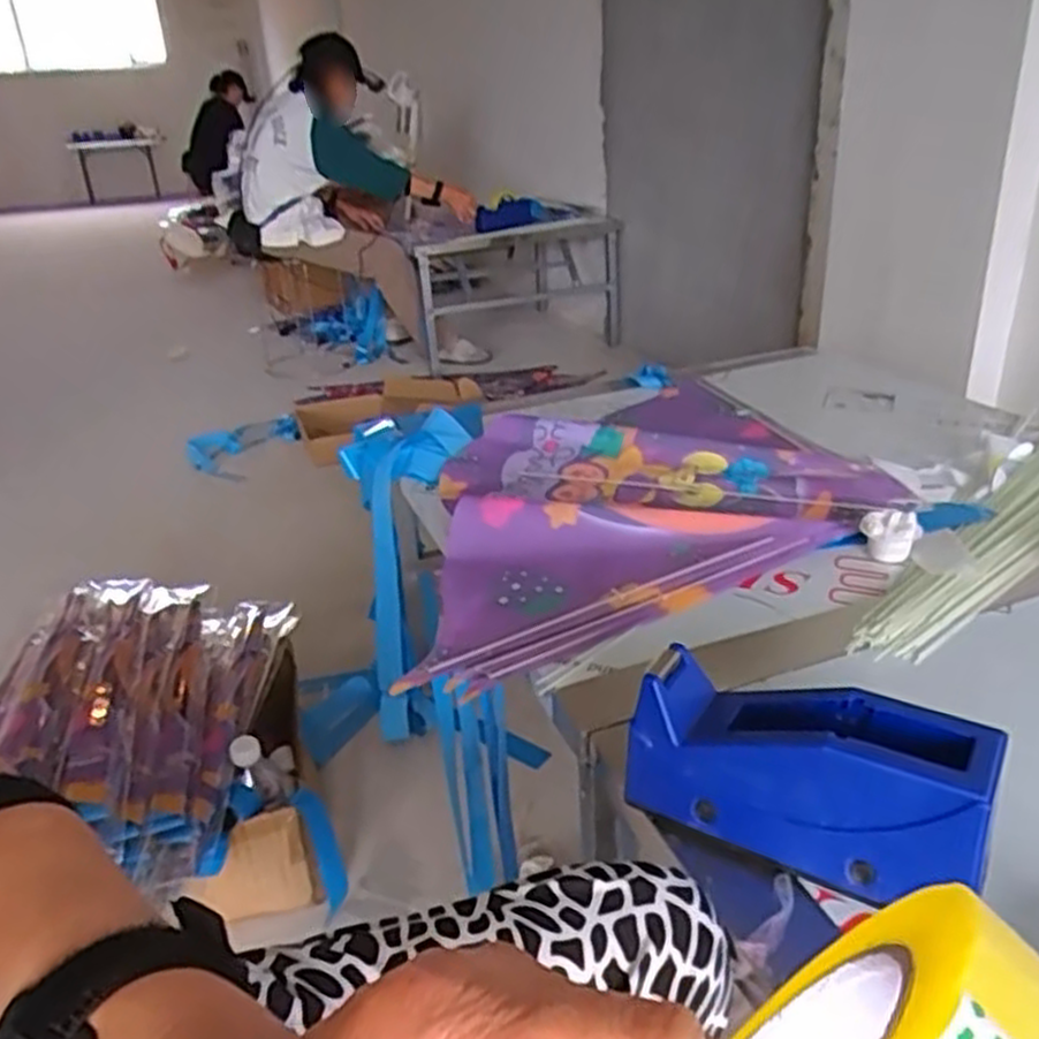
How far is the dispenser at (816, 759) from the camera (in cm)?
50.8
